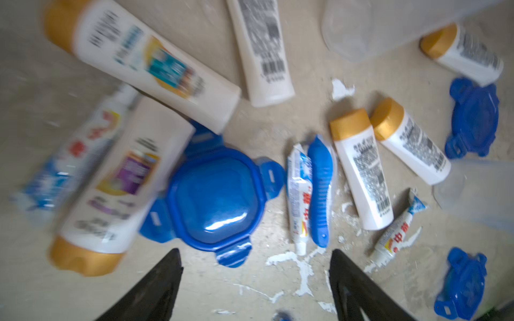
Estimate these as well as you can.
[request] Looking at the gripper, is the blue lid @ (466, 116) off to its left or its right?
[reply] The blue lid @ (466, 116) lies to the gripper's right.
[request] Along the approach direction, how far is the bottle @ (91, 28) past the fingertips (centimetres)? Round it.
[reply] Measured along the approach axis, the fingertips are short of the bottle @ (91, 28) by 7 centimetres.
[request] In the left-right direction, how far is the bottle @ (91, 28) from the fingers (centimetres)? Round it.
[reply] Measured sideways from the fingers, the position of the bottle @ (91, 28) is 10 centimetres to the left.
[request] What depth would a depth sensor at the camera report for the blue lid @ (466, 116) (centimetres)? Round it.
[reply] The distance from the camera to the blue lid @ (466, 116) is 24 centimetres.
